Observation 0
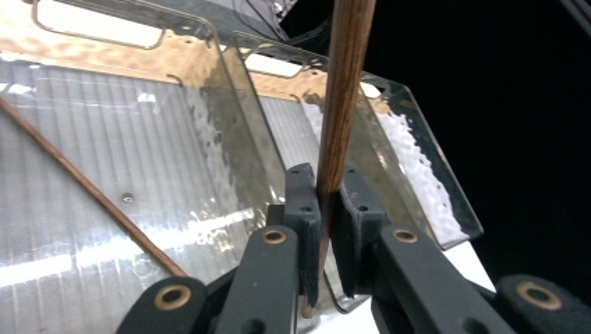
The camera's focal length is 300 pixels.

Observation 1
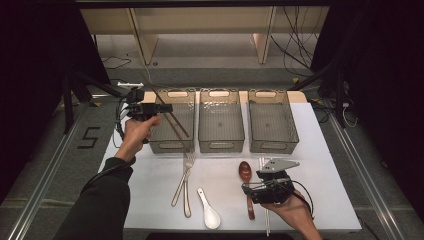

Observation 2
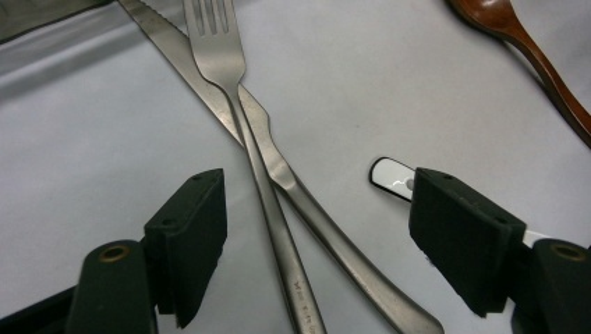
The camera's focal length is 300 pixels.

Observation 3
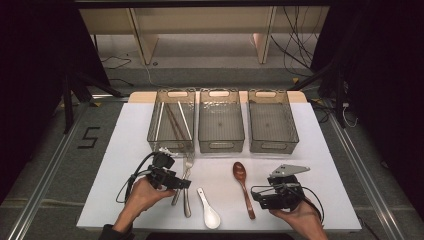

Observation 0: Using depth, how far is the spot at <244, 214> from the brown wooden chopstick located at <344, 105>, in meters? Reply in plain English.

A string stretched from the spot at <244, 214> to the brown wooden chopstick located at <344, 105> would measure 0.192 m.

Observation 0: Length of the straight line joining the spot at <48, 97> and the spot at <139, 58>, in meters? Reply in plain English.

Measured in 3D, the distance from the spot at <48, 97> to the spot at <139, 58> is 0.079 m.

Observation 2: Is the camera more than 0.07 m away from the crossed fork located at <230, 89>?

yes

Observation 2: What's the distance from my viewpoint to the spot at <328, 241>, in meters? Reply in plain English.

From where the picture was taken, the spot at <328, 241> is about 0.142 m away.

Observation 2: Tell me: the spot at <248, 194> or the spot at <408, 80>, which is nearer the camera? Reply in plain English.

Measured from the camera, the closer of the spot at <248, 194> and the spot at <408, 80> is the spot at <248, 194>.

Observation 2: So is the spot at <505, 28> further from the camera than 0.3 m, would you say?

no

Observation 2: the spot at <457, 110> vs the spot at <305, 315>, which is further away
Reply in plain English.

Comparing how far the spot at <457, 110> and the spot at <305, 315> are from the camera, the farther is the spot at <457, 110>.

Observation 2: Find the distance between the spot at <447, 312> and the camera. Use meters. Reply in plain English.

The camera sees the spot at <447, 312> at a depth of 0.155 m.

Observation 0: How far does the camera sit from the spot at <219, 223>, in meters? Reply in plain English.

Measured from the camera, the spot at <219, 223> is 0.265 m away.

